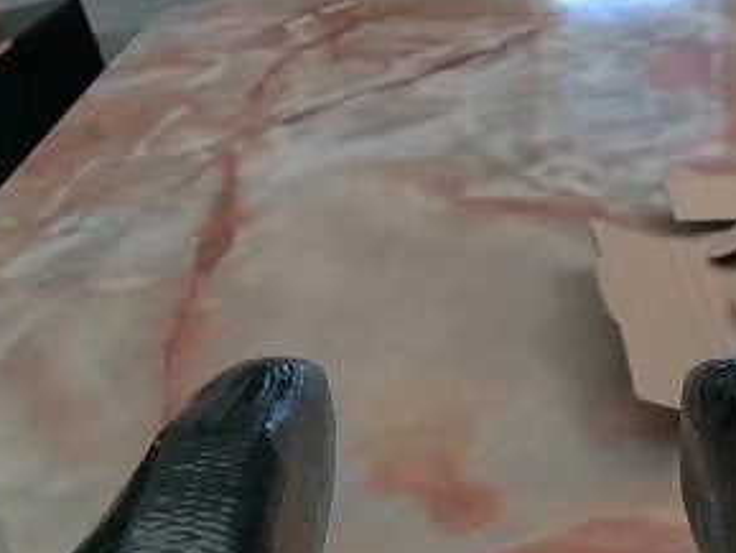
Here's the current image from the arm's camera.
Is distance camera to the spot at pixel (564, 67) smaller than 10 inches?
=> No
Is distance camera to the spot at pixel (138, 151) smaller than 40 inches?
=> Yes
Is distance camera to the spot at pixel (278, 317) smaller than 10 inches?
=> No
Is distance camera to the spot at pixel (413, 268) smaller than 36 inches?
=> Yes
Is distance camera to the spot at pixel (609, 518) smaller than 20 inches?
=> Yes
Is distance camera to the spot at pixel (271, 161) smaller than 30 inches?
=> Yes
